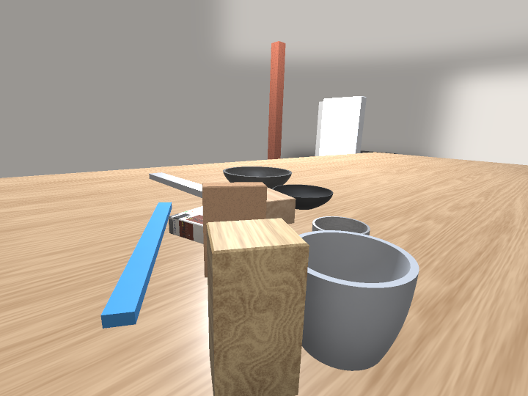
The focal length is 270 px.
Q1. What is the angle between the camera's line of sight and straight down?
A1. 76°.

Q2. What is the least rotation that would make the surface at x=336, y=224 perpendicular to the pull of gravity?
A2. 87°.

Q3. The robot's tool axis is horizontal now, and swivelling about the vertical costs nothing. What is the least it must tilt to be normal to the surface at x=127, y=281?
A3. 90°.

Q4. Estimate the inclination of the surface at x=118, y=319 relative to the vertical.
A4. 0°.

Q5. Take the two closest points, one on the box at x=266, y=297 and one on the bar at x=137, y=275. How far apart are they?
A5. 2.1 in.

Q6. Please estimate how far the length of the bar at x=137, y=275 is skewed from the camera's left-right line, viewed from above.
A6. 77°.

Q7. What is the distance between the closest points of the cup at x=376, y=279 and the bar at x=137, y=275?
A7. 3.5 in.

